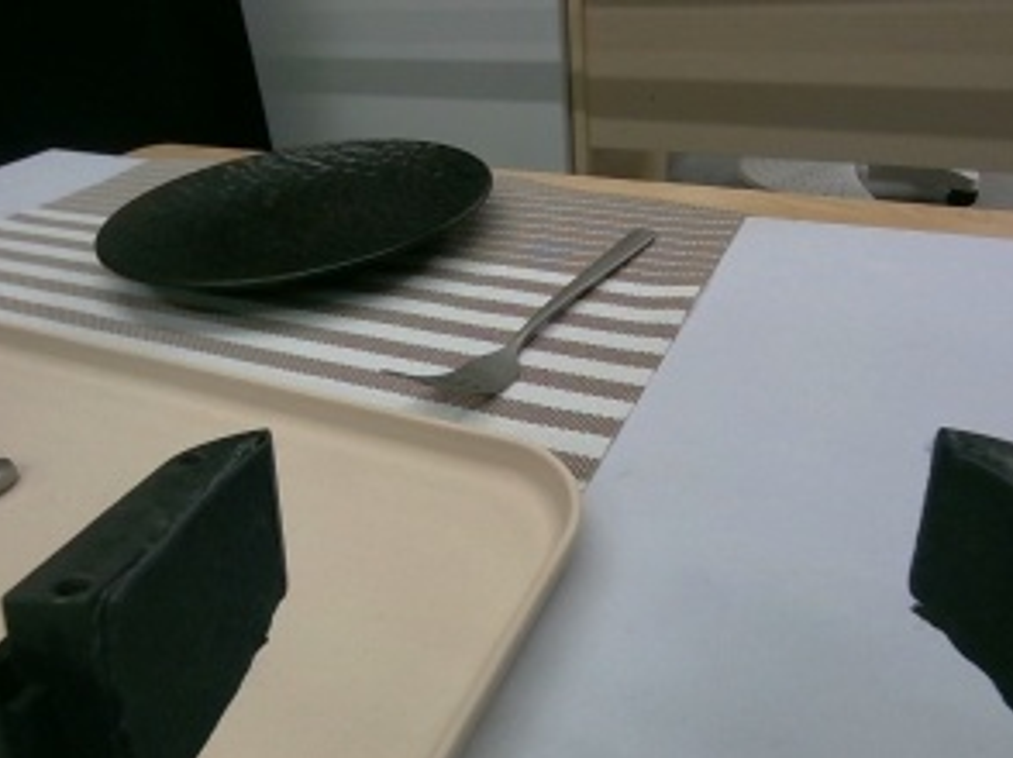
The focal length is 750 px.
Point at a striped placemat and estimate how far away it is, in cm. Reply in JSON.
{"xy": [404, 318], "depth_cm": 32.9}
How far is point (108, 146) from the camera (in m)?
1.229
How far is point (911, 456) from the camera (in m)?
0.232
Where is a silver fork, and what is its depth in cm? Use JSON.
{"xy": [487, 373], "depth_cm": 28.5}
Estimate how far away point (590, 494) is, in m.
0.229
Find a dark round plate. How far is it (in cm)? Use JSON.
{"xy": [294, 215], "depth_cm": 42.6}
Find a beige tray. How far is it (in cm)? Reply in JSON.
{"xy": [432, 508], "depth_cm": 22.5}
